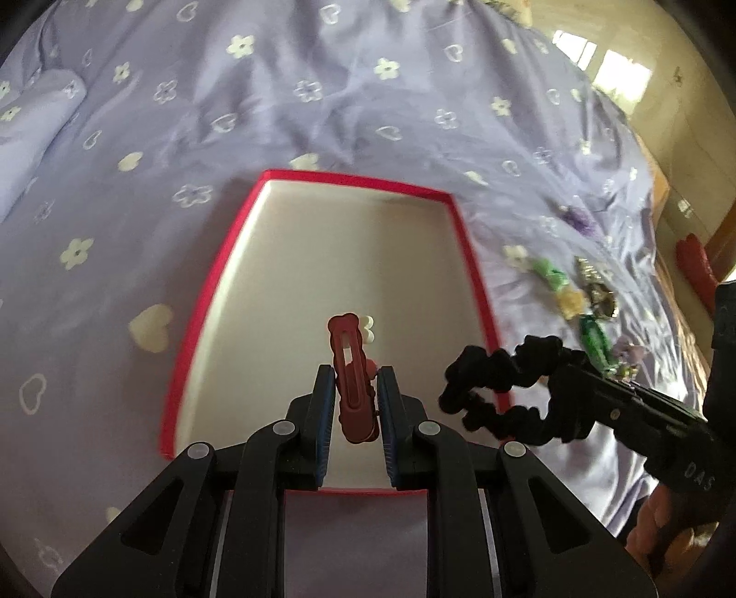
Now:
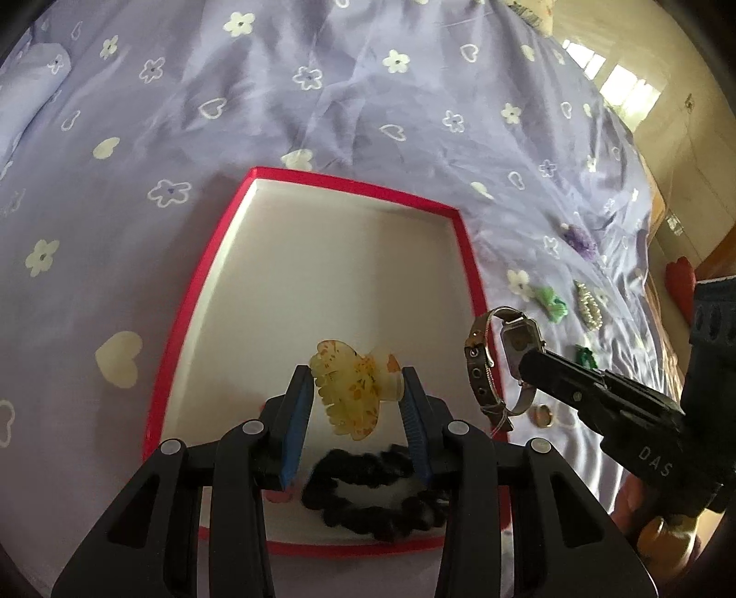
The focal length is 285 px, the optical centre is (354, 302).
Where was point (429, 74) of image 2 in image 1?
[419, 77]
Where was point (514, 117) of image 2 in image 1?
[504, 109]
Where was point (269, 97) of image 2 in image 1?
[275, 110]
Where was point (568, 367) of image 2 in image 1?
on the gripper
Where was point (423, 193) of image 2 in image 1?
[419, 183]
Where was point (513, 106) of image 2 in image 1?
[502, 99]
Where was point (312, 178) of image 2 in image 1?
[319, 176]
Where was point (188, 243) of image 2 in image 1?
[212, 233]
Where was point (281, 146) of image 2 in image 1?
[290, 152]
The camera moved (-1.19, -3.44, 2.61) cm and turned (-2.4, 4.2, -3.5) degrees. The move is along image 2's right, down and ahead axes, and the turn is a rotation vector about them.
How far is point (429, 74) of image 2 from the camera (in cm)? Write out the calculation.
In image 1: (419, 77)
Lens distortion: too large to triangulate
Depth by eye: about 34.1 cm
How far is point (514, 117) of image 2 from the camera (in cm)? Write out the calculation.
In image 1: (504, 109)
Lens distortion: too large to triangulate
Depth by eye: about 39.3 cm
